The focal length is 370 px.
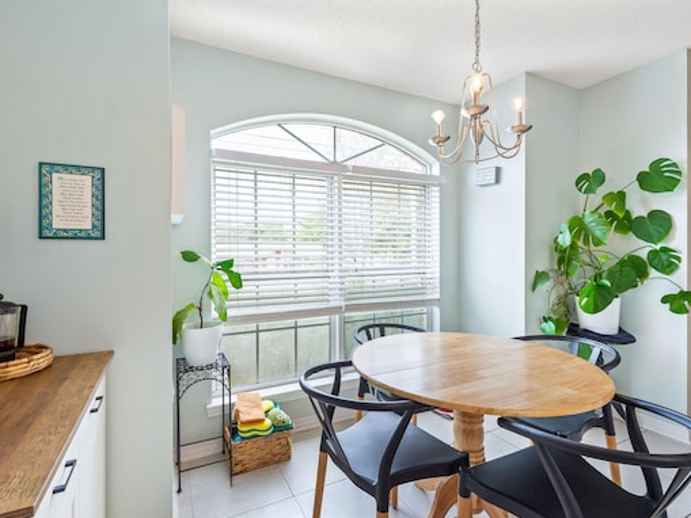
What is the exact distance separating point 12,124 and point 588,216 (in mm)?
3330

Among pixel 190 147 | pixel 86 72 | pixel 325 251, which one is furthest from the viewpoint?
pixel 325 251

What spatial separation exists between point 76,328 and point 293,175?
171cm

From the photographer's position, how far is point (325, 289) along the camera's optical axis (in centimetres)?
282

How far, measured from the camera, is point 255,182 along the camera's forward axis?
2.59m

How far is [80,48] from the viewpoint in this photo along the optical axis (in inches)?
58.2

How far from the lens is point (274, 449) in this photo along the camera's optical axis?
2.28m

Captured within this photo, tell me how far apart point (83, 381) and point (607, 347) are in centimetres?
240

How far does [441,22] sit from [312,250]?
5.53 feet

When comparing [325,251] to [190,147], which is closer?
[190,147]

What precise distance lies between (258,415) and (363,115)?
2.37 meters

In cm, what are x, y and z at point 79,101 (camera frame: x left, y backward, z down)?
(109, -148, -65)

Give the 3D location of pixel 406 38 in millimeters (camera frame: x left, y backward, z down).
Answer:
(-394, -2409, -1437)

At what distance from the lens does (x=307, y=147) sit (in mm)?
2847

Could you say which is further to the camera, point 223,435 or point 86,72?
point 223,435

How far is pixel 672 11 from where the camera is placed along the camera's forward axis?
2191mm

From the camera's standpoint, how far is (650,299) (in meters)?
2.77

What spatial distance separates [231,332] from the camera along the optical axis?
2.61m

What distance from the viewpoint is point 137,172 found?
1574 mm

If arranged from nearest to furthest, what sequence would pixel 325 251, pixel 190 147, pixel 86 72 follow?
1. pixel 86 72
2. pixel 190 147
3. pixel 325 251

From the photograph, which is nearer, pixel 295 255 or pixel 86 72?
pixel 86 72

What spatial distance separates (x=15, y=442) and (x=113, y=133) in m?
1.21

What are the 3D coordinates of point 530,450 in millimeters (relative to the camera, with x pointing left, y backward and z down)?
(-713, -1439, 745)
